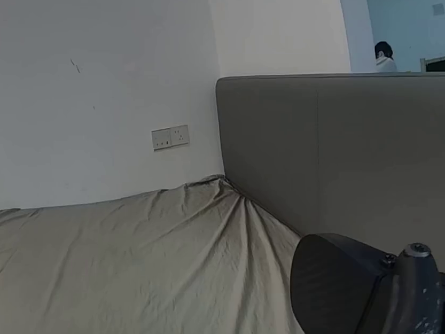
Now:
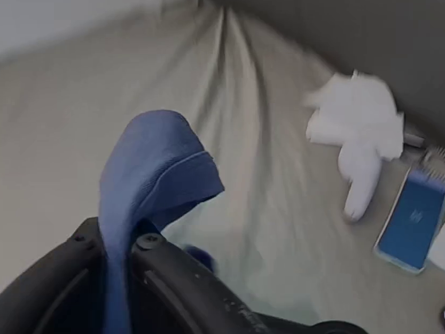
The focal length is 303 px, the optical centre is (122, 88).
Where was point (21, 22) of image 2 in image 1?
[50, 180]
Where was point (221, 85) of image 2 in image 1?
[252, 283]
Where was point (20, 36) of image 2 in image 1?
[47, 192]
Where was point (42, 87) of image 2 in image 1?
[71, 255]
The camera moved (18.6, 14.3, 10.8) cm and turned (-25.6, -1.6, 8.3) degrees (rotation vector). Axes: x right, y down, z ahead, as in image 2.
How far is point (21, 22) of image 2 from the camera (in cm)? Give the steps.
Match in image 1: (50, 180)
Lens distortion: too large to triangulate
Estimated depth ~ 131.3 cm
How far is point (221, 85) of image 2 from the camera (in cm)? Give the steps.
Match in image 1: (252, 283)
Lens distortion: too large to triangulate
Estimated depth ~ 69.6 cm
